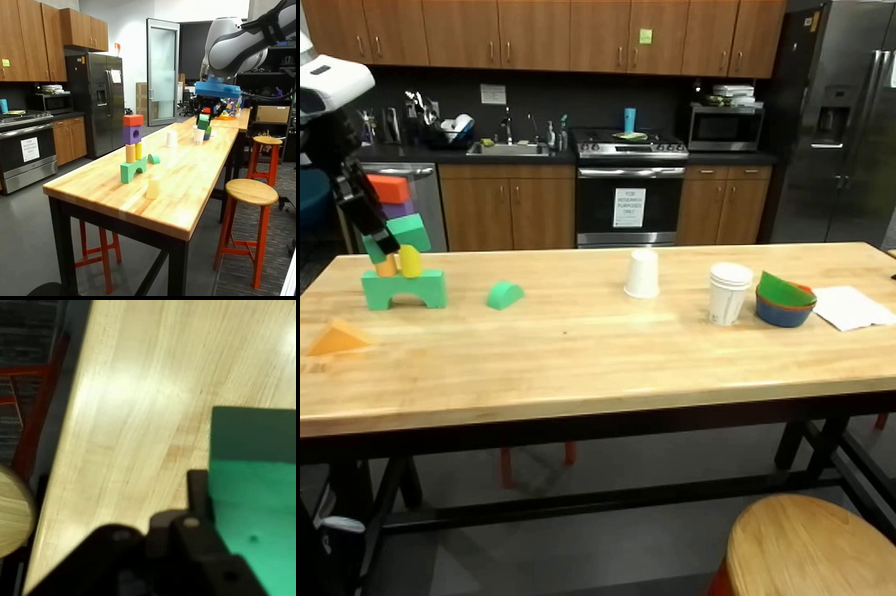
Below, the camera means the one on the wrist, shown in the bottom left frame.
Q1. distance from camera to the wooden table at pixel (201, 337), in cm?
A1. It's 39.1 cm away.

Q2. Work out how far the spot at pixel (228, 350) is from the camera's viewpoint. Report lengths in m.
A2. Somewhere near 0.399 m.

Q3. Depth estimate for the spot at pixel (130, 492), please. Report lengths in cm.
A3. Roughly 50.0 cm.

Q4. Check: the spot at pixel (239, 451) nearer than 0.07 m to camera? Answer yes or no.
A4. No

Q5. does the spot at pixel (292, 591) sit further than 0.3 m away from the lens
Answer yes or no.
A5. No

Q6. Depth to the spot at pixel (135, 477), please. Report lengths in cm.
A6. 48.6 cm.

